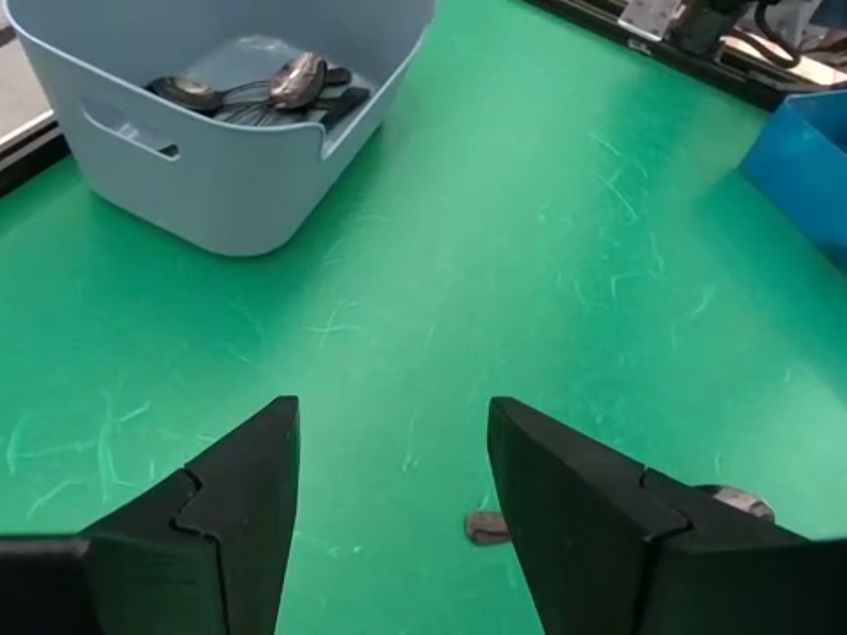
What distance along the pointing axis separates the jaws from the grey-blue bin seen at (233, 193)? 214mm.
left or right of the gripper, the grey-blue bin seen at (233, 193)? Left.
